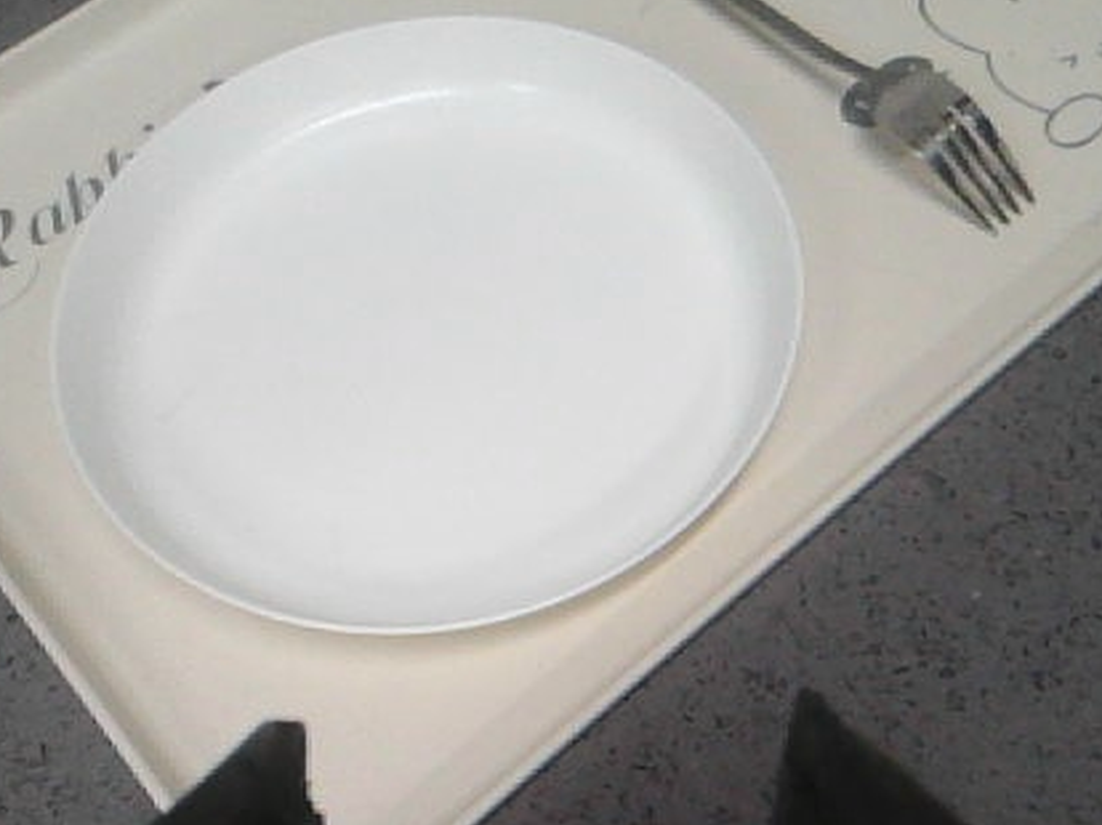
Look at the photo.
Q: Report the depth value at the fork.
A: 0.349 metres.
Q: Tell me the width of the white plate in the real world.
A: 0.184 metres.
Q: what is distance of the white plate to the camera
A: 0.339 metres.
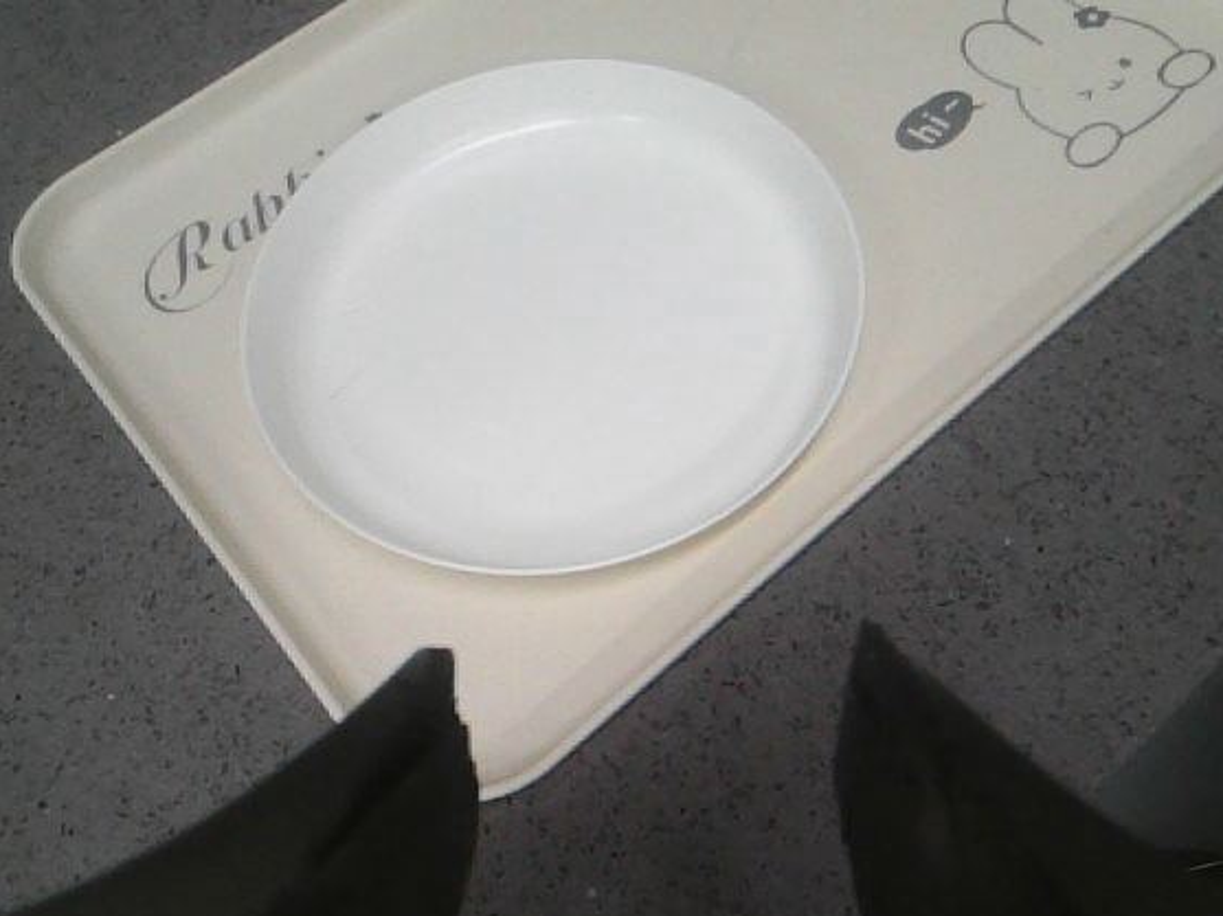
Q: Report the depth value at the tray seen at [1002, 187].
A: 0.346 metres.
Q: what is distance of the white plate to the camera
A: 0.336 metres.
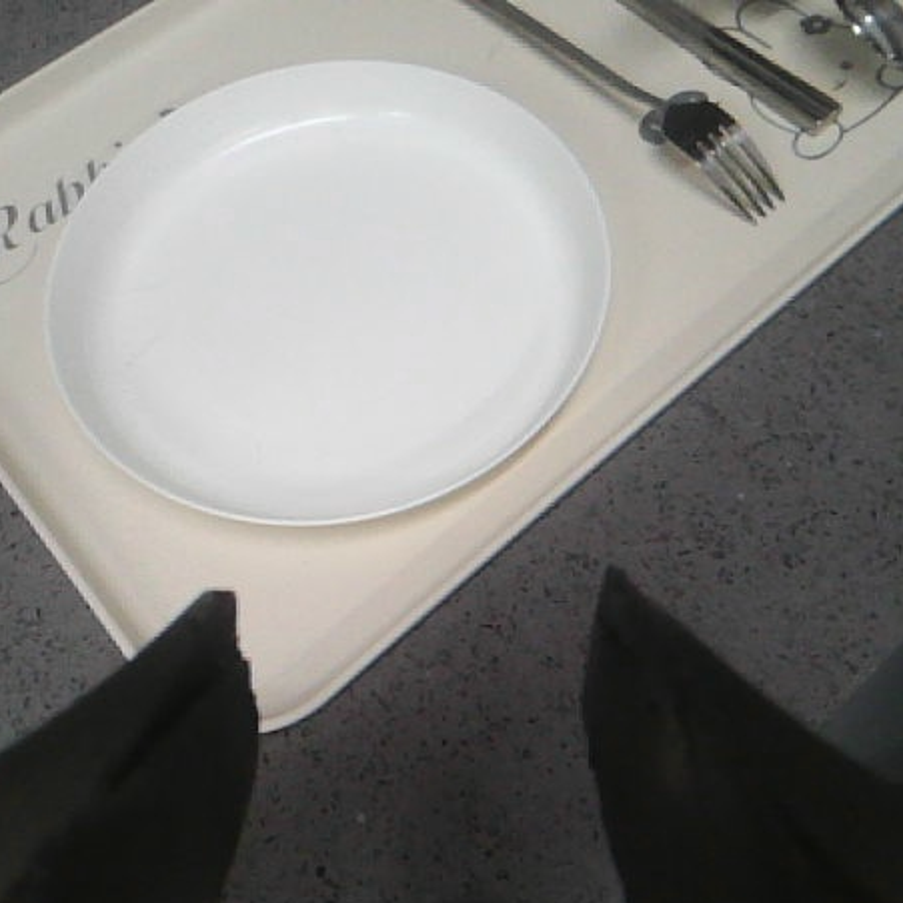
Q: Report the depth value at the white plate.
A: 0.339 metres.
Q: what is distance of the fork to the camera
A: 0.344 metres.
